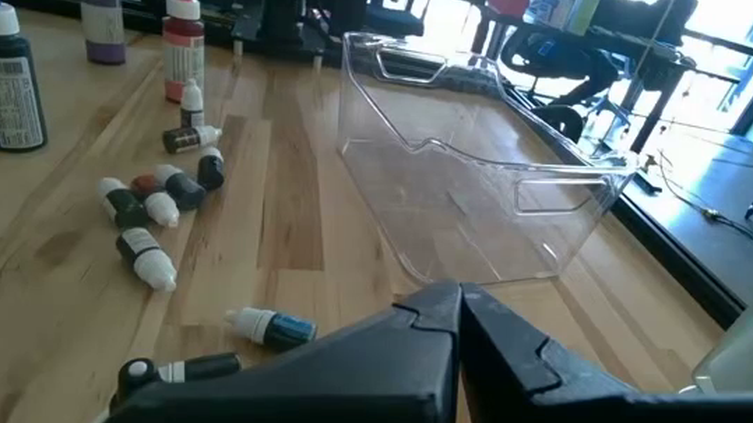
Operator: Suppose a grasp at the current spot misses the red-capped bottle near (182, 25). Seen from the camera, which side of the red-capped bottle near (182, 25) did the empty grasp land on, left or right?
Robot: Right
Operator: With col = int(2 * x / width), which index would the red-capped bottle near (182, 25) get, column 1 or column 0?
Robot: Column 0
